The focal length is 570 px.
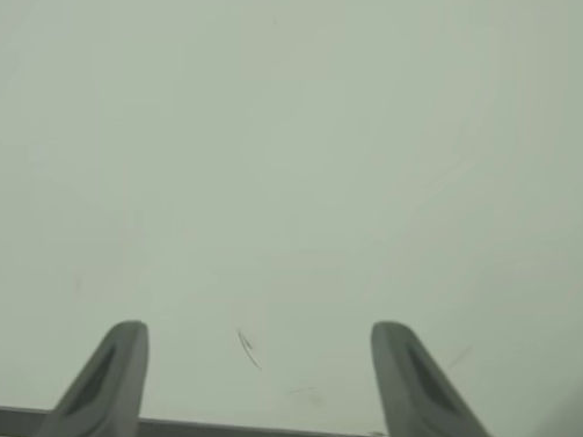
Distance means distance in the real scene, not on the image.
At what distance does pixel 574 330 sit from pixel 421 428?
662 mm

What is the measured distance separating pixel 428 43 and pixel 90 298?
0.425 metres

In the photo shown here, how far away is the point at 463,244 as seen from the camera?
60.4cm

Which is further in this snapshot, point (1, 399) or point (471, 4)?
point (1, 399)

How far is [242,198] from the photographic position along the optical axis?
1.863 ft

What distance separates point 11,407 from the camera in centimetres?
66.4

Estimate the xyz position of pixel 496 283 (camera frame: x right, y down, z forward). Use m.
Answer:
(0.224, 0.071, 0.627)

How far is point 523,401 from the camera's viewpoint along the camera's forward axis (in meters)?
0.706

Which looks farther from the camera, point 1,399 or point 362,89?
point 1,399

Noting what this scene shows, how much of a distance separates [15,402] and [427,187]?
0.541 m

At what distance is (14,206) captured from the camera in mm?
558

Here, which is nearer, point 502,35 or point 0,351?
point 502,35

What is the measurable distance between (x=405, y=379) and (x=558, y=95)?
524mm

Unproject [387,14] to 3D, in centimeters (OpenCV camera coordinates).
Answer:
(8.2, -17.5, 50.4)

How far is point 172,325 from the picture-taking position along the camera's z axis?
62.8cm

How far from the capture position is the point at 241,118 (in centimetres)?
53.4

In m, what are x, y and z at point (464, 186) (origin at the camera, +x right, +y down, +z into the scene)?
(0.171, -0.032, 0.576)

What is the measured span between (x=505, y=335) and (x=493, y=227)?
14.6 cm

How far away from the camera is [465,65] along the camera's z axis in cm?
52.6

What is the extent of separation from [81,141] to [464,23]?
0.362m

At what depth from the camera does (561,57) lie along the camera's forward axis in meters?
0.526
